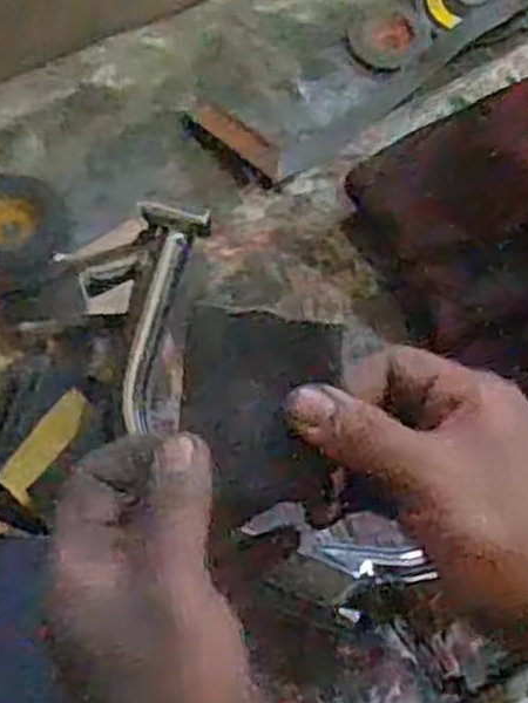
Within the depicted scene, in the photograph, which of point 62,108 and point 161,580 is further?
point 62,108

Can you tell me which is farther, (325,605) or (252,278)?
(252,278)

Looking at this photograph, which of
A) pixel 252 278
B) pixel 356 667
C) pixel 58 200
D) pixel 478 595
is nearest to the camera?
pixel 478 595

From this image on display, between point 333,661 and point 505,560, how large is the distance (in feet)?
0.746

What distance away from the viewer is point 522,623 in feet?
0.934

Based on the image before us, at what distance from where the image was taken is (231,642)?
0.296 metres

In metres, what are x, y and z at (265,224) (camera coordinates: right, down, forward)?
(0.001, -0.087, 0.615)

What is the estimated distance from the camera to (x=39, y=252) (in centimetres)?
64.9

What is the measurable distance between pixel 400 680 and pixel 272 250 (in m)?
0.285

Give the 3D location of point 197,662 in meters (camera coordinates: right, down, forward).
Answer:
(-0.021, 0.099, 0.289)

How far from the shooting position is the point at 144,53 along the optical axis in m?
0.708

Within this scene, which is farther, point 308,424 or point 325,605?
point 325,605

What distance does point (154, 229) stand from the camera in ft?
1.827

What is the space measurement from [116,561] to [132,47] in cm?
51.2

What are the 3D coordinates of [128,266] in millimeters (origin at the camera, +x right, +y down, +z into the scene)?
(-81, -51, 547)

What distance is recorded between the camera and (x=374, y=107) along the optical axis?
681 millimetres

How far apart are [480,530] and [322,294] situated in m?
0.321

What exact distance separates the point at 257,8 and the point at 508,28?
0.201 meters

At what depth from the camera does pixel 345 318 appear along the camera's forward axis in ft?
1.912

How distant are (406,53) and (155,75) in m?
0.197

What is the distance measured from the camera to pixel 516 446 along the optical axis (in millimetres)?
304

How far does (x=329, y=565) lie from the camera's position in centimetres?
49.3

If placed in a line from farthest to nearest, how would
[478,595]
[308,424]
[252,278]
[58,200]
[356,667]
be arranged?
[58,200]
[252,278]
[356,667]
[308,424]
[478,595]
